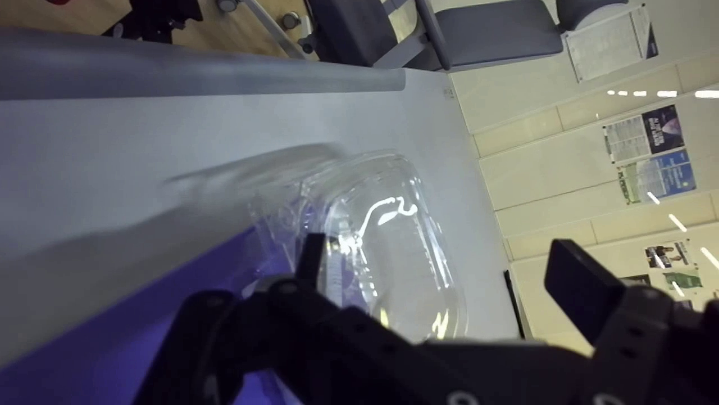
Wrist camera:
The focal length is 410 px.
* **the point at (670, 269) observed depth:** 430.9 cm
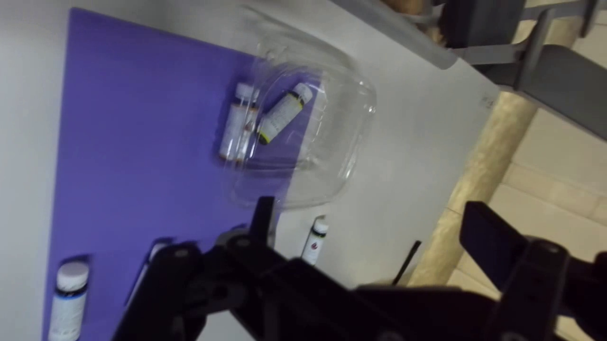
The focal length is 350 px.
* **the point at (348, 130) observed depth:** 51.0 cm
